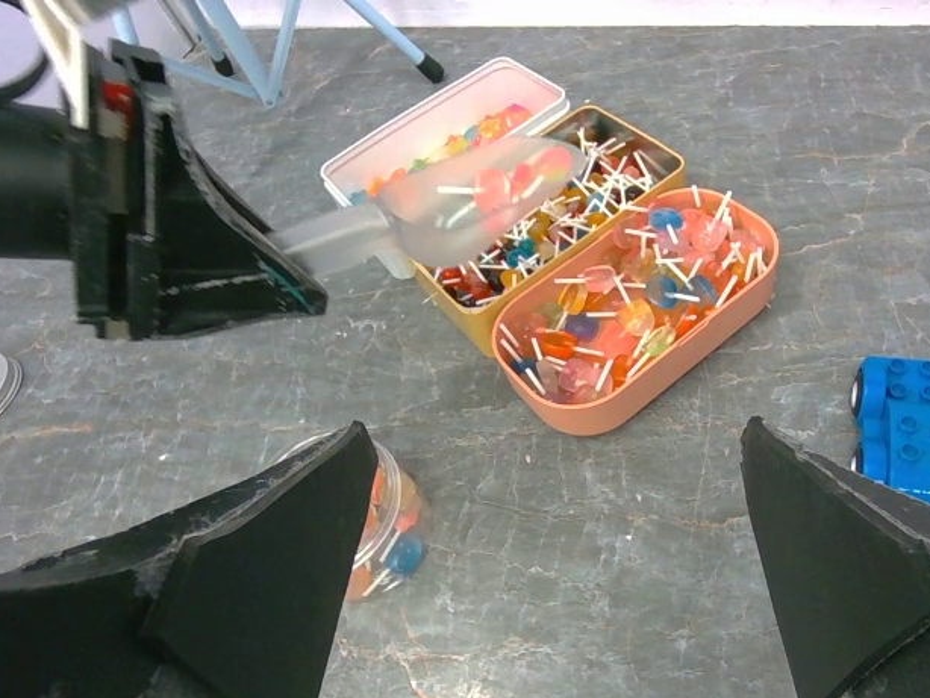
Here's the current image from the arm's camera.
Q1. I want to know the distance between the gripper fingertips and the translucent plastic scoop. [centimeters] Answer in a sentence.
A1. The straight-line distance between the gripper tips and the translucent plastic scoop is 20.7 cm.

